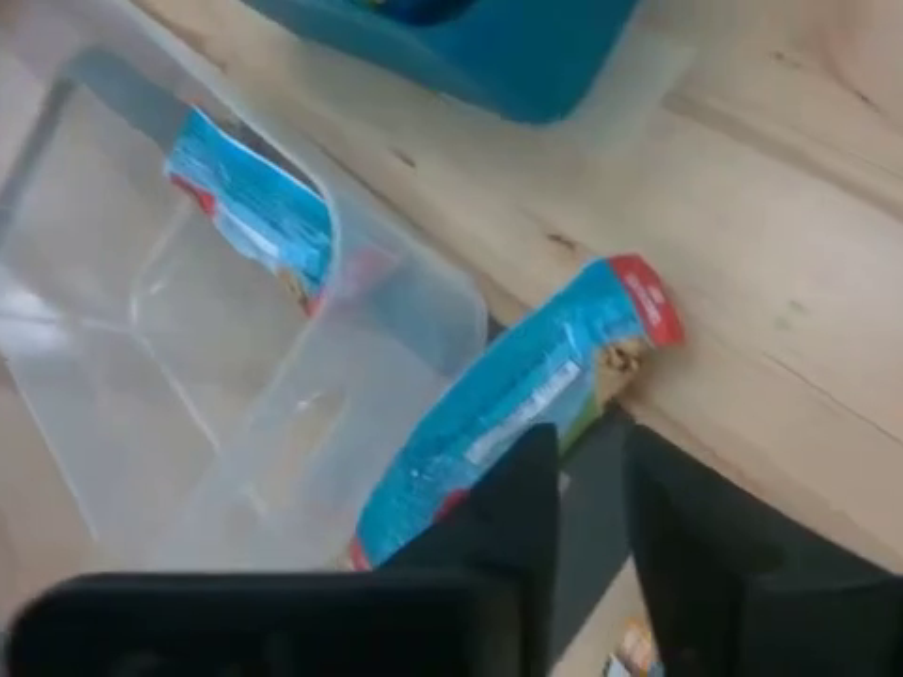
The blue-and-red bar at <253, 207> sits twenty-three centimetres from the camera.
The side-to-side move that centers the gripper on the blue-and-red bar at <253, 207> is eleven centimetres to the left.
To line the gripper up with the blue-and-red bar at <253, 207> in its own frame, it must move two centimetres up.
